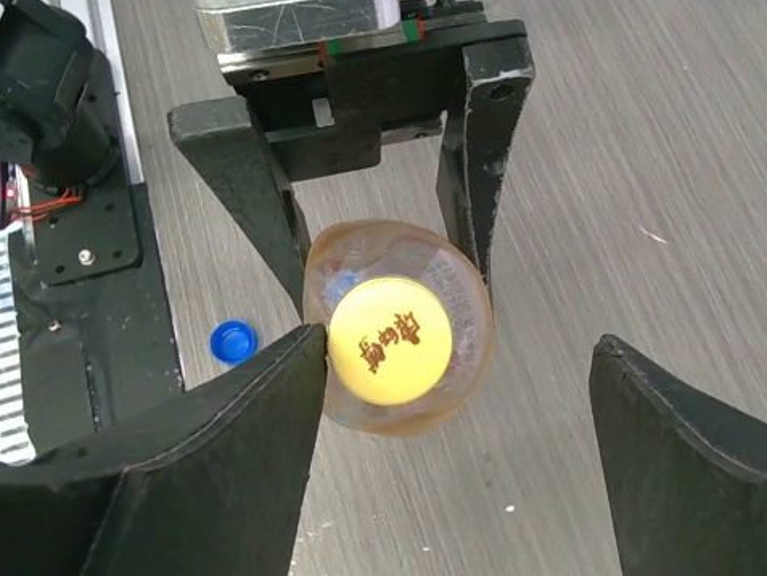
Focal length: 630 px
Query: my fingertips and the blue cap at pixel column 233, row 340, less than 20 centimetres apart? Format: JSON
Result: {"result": false}
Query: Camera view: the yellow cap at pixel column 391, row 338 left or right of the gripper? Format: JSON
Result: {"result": "left"}
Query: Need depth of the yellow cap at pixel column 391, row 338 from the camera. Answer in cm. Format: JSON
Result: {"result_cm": 14.6}
